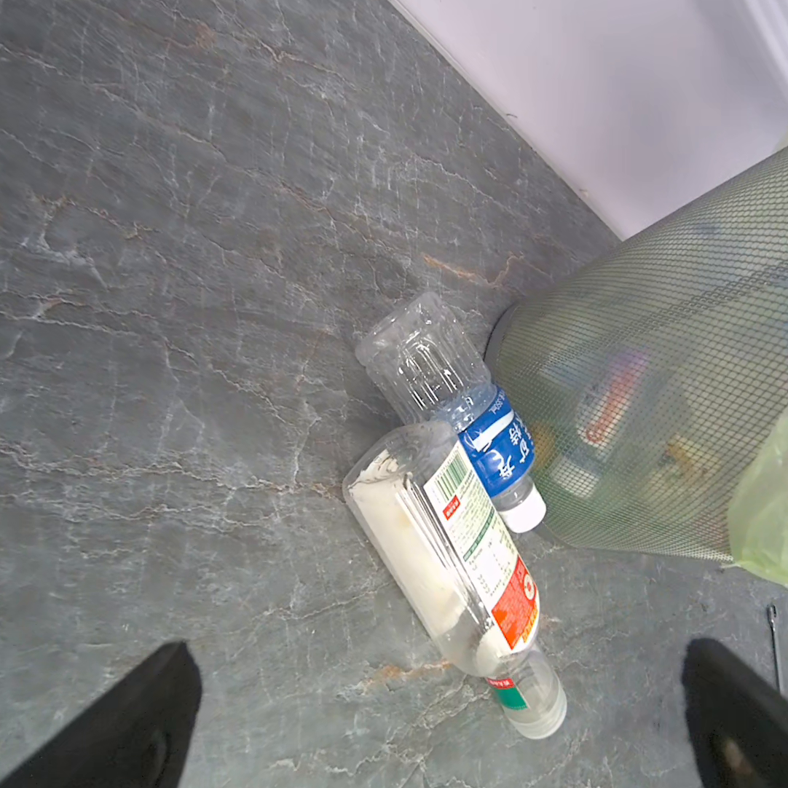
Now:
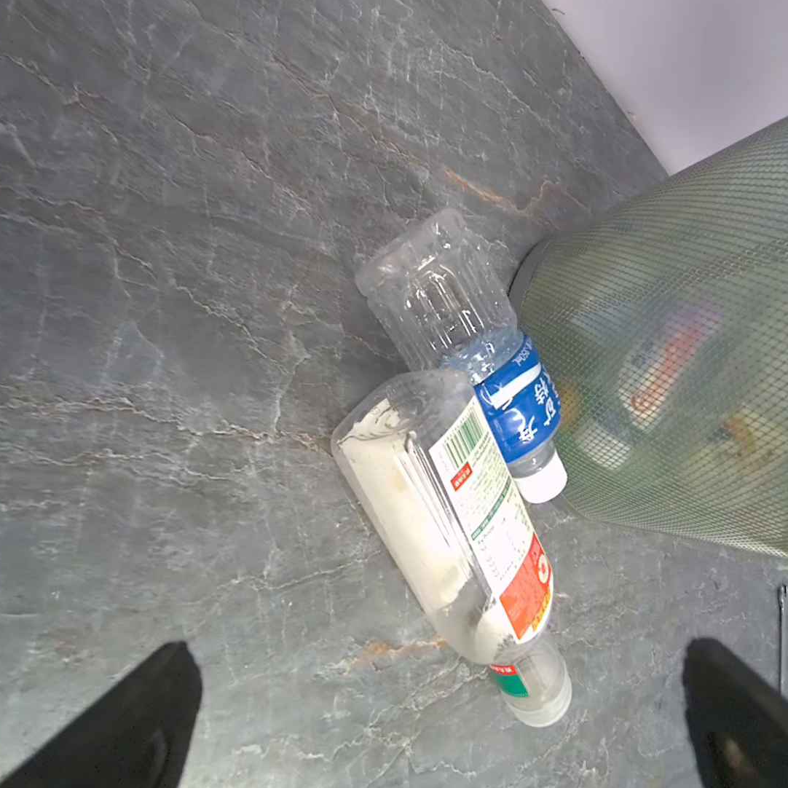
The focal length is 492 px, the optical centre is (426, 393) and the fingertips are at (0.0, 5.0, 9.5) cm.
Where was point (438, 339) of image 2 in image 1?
[426, 397]
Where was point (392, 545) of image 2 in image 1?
[397, 573]
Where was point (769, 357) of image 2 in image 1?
[690, 393]
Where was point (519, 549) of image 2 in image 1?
[506, 569]
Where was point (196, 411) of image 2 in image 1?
[231, 470]
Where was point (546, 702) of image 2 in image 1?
[543, 713]
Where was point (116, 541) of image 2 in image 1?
[171, 581]
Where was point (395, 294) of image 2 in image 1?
[388, 363]
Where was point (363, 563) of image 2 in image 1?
[373, 594]
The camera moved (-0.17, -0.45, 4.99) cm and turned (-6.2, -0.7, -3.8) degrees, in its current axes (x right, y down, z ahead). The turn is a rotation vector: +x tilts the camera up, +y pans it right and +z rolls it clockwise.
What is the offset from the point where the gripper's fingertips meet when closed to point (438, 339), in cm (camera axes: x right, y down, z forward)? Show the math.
Match in image 1: (426, 397)
Lens distortion: small
With the camera's turn undone = (426, 397) rotated by (6.2, 0.7, 3.8) degrees = (434, 344)
Shift in y = 344 − 339 = 5 px, too small to triangulate
Depth ≈ 23.7 cm
Right of the camera ≈ 0.5 cm
Down from the camera ≈ -2.4 cm
Offset = (right, down, depth) − fingertips = (0.5, -2.4, 23.7) − (0.0, 5.0, 9.5) = (0.5, -7.4, 14.2) cm
Between the fingers? no
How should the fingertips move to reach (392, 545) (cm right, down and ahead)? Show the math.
Match in image 1: (397, 573)
Lens distortion: small, but non-square pixels can throw off triangulation
Depth ≈ 23.0 cm
Right of the camera ≈ -1.6 cm
Down from the camera ≈ 6.6 cm
Offset = (right, down, depth) − fingertips = (-1.6, 6.6, 23.0) − (0.0, 5.0, 9.5) = (-1.6, 1.6, 13.5) cm
Between the fingers? no
